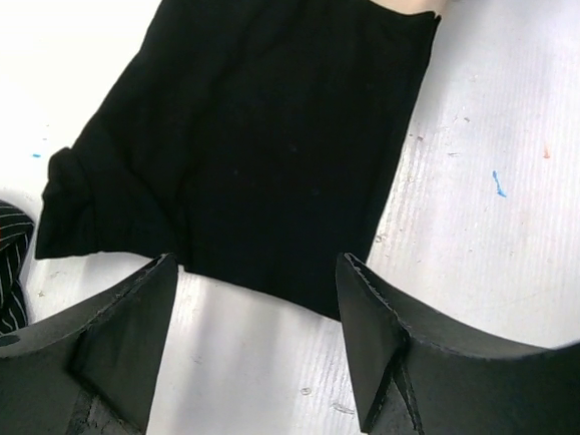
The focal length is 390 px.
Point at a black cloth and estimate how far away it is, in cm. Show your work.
Position in the image: (238, 151)
Edges: (111, 89), (393, 175)
Apparent size = √((393 − 111)² + (175 − 89)²) = 295 px
Physical size ≈ 16.3 cm
Distance = focal length × physical size ÷ apparent size = 390 × 16.3 ÷ 295 = 21.5 cm
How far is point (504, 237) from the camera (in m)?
0.226
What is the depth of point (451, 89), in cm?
23.6
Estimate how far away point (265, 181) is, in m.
0.220
